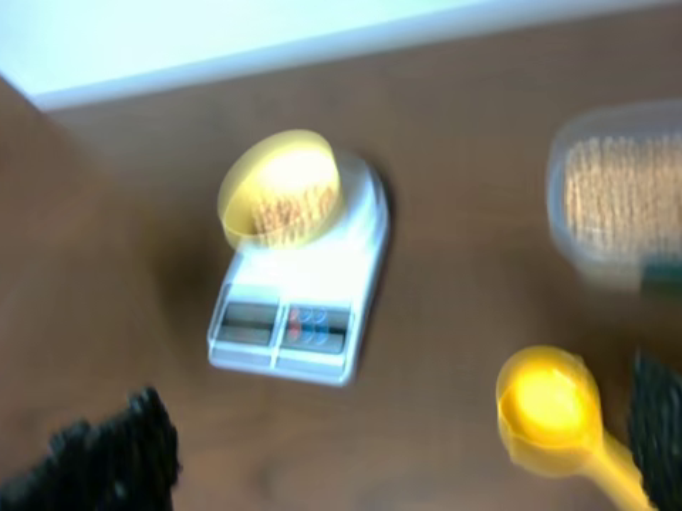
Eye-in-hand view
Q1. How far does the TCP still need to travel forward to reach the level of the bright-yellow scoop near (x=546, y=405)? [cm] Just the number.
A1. 16.7

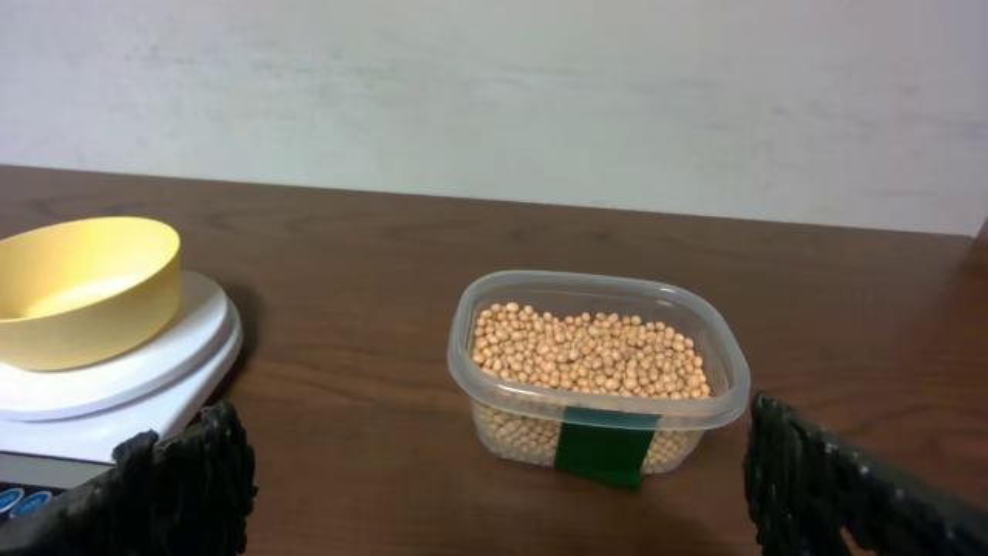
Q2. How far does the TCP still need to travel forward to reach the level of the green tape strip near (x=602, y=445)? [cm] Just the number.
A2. 13.2

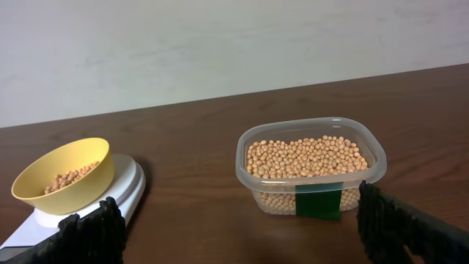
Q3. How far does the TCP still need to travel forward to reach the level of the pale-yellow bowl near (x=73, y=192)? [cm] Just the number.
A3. 15.8

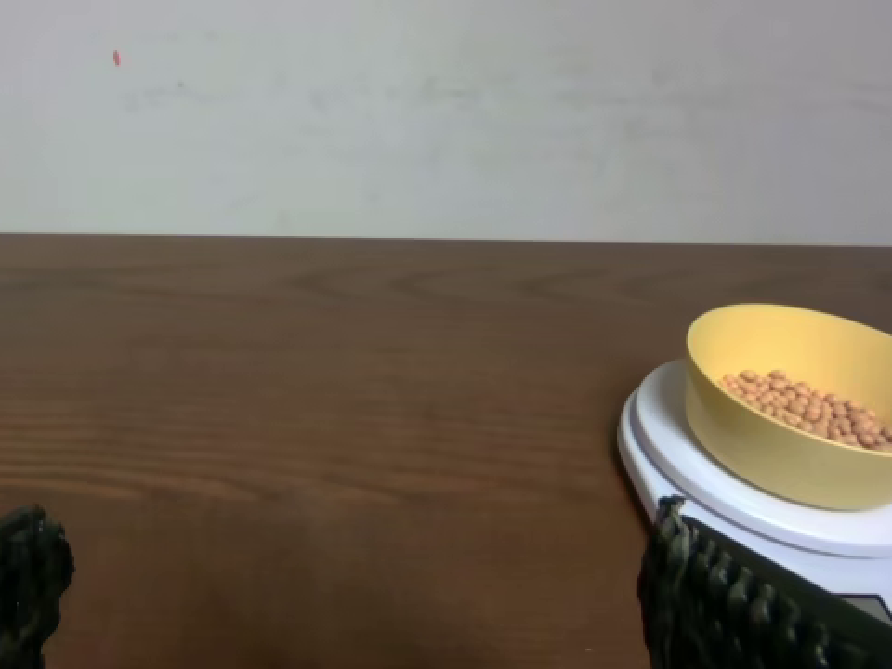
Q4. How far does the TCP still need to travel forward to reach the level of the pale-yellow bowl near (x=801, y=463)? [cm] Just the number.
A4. 13.2

